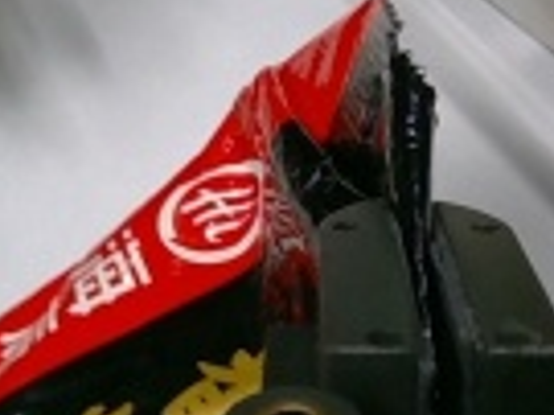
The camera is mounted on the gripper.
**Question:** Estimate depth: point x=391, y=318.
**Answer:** Depth: 3.2 in.

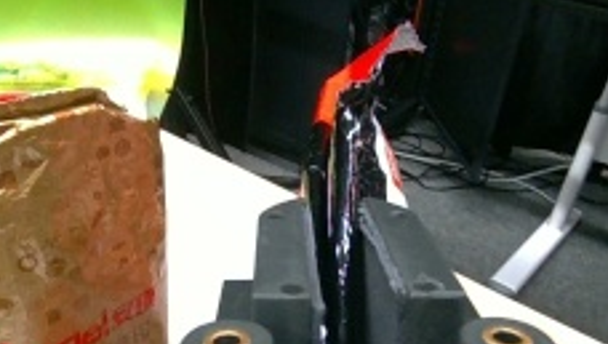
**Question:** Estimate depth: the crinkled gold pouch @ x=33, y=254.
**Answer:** Depth: 6.8 in.

